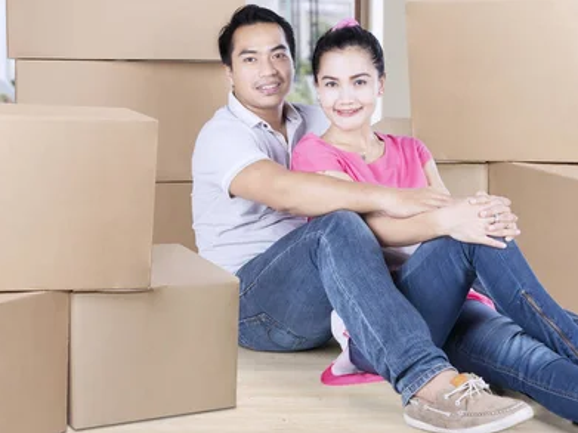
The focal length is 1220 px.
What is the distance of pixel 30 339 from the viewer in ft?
5.69

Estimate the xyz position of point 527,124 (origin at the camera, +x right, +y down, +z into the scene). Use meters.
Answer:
(0.48, -0.19, 2.48)

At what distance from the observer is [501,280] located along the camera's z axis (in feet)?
5.96

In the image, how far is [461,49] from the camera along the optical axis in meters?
2.45

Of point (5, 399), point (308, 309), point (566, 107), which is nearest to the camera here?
point (5, 399)

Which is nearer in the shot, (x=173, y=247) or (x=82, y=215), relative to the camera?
(x=82, y=215)

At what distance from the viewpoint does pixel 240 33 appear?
7.20ft

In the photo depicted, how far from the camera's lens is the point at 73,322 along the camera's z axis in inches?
70.9

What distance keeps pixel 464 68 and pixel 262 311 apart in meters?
0.71

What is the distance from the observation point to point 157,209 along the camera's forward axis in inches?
109

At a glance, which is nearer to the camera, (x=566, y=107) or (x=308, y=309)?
(x=308, y=309)

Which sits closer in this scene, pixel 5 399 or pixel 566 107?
pixel 5 399

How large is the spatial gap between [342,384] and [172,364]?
339 mm

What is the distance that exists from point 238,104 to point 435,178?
1.23 feet

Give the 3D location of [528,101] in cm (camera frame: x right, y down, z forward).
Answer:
(48, -23, 246)

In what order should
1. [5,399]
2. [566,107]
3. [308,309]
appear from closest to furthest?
[5,399] < [308,309] < [566,107]

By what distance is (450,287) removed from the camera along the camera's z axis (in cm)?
186

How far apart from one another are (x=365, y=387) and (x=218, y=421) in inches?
11.6

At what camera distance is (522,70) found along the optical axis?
2.43m

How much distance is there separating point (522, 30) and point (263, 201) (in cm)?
72

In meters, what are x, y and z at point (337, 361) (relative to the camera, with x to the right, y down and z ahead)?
(0.08, 0.25, 2.07)

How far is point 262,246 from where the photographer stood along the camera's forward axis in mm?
2148

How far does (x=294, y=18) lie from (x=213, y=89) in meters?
1.29
